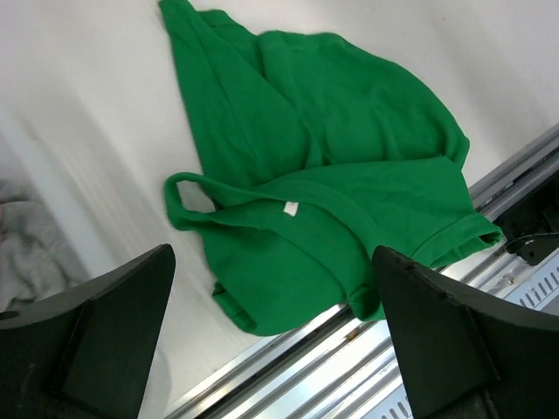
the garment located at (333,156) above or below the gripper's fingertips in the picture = above
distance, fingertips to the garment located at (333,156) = 0.227 metres
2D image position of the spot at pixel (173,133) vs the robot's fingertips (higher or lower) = higher
